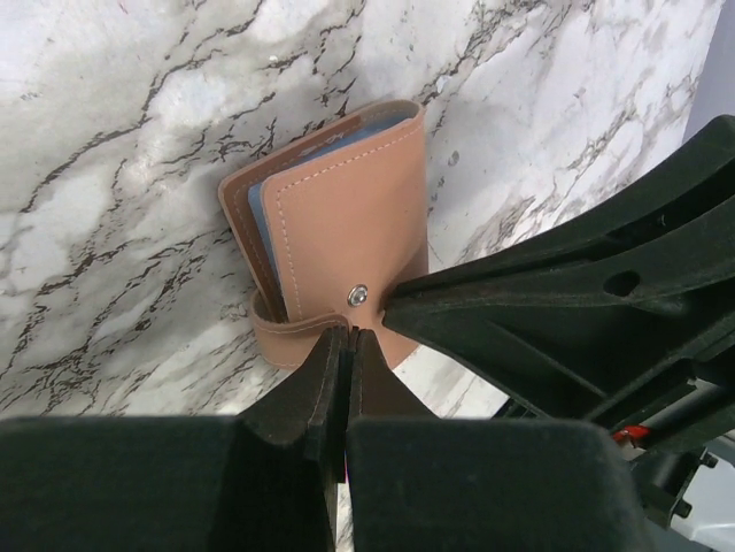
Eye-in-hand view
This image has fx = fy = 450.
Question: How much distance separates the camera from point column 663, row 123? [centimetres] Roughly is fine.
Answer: About 41 centimetres.

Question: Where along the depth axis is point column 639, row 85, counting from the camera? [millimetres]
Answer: Maybe 334 millimetres.

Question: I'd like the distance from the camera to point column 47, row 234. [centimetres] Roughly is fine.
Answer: Estimated at 11 centimetres.

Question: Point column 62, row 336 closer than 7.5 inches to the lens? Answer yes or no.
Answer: yes

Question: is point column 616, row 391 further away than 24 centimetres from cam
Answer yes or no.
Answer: no

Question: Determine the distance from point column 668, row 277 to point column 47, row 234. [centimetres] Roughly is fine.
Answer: 16 centimetres or so.

